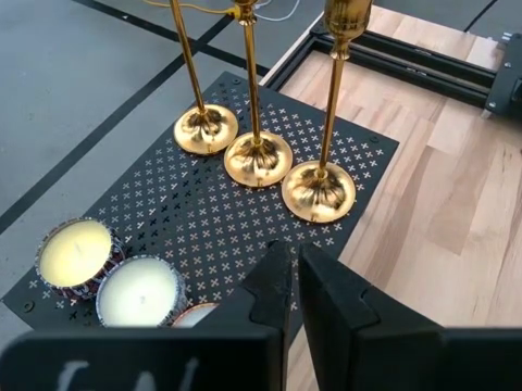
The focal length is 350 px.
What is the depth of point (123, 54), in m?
1.951
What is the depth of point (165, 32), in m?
2.051
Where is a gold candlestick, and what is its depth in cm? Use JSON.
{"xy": [318, 184], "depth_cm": 31.6}
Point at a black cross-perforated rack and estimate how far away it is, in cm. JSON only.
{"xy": [187, 217], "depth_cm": 32.0}
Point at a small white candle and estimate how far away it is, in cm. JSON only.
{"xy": [141, 291], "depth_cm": 25.0}
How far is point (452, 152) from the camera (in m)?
0.521
